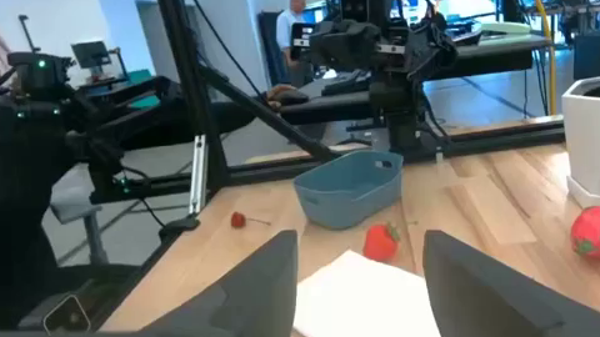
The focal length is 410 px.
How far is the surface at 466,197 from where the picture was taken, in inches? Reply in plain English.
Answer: The surface at 466,197 sits about 21.5 inches away.
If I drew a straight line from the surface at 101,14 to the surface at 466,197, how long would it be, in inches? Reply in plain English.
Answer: Estimated: 193.4 inches.
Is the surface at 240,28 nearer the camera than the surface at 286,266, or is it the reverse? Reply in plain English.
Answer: The surface at 286,266 is closer to the camera.
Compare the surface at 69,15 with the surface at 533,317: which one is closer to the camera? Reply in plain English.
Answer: the surface at 533,317
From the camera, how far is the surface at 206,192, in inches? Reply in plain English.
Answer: I'd say 29.3 inches.
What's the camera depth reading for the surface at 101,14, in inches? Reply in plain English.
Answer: The depth is 177.7 inches.
